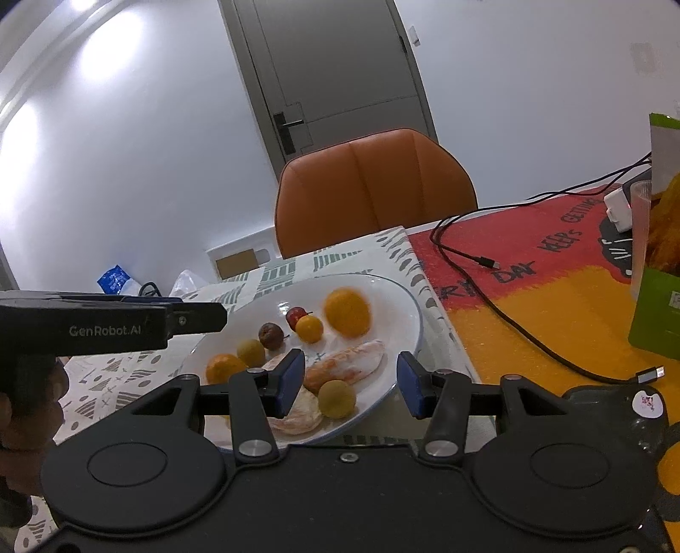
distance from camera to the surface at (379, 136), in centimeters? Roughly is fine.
75 centimeters
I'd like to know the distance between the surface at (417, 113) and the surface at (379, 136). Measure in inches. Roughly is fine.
37 inches
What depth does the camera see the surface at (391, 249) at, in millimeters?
401 millimeters
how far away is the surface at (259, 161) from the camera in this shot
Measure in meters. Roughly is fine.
1.54 meters
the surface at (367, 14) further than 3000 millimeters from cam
No
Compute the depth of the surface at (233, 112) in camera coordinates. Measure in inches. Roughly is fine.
56 inches
